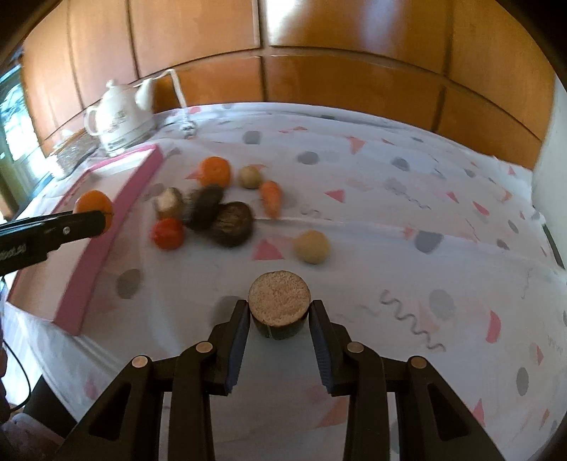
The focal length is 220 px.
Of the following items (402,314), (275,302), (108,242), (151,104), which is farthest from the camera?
(151,104)

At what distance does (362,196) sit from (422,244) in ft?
0.297

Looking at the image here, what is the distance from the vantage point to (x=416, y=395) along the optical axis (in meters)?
0.048

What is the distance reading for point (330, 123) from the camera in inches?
14.38

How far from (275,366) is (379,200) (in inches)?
8.04

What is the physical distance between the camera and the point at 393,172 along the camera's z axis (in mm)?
262

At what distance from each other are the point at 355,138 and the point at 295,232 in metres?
0.255

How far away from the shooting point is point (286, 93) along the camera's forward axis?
1.273ft

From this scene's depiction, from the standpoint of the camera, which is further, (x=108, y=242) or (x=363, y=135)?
(x=363, y=135)

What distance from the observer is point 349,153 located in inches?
11.24

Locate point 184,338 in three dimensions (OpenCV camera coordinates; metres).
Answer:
(-0.065, 0.062, 0.130)

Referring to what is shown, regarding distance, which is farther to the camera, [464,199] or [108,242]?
[464,199]

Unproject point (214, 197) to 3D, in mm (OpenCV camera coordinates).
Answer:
(-53, -41, 172)

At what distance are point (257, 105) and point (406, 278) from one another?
0.439 meters

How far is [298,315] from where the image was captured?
0.109m

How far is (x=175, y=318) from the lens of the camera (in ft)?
0.456

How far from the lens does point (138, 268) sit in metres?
0.167

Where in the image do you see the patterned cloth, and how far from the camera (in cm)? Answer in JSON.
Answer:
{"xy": [425, 213], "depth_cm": 21.3}
